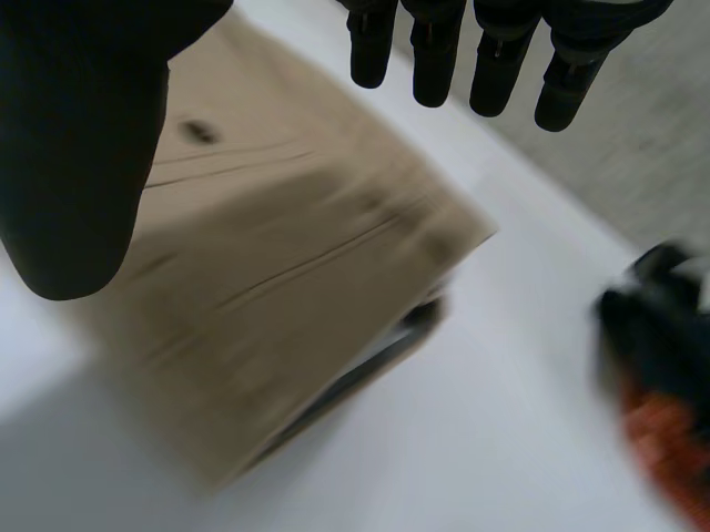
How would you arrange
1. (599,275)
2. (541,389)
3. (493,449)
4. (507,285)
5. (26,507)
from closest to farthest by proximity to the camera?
(26,507) → (493,449) → (541,389) → (507,285) → (599,275)

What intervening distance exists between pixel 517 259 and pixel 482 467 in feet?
0.712

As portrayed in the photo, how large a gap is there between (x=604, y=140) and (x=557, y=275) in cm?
26.5

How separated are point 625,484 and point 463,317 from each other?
0.438ft

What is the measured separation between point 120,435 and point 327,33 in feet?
1.718

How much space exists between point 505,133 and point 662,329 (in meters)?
0.409

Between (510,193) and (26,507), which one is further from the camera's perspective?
(510,193)

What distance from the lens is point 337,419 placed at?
18.5 centimetres

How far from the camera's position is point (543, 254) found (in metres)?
0.425

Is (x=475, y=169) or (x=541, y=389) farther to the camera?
(x=475, y=169)

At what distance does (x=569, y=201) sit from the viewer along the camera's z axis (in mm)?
610

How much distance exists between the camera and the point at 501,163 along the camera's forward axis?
56.9 cm

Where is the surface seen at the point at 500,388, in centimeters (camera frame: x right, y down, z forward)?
(8.7, 7.4, 25.4)

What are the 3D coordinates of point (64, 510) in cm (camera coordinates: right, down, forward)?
(-8.1, 7.0, 12.3)

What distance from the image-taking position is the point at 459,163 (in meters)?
0.472

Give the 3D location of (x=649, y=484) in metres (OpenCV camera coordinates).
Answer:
(0.177, 0.132, 0.257)

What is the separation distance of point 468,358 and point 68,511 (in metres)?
0.200

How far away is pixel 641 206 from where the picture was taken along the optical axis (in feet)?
1.873

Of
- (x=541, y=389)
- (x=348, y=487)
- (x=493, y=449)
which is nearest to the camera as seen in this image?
(x=348, y=487)

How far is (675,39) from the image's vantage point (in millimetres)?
492

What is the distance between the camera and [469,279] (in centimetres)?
31.5

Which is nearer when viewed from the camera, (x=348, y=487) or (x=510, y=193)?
(x=348, y=487)

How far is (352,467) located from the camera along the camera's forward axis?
17.3 centimetres
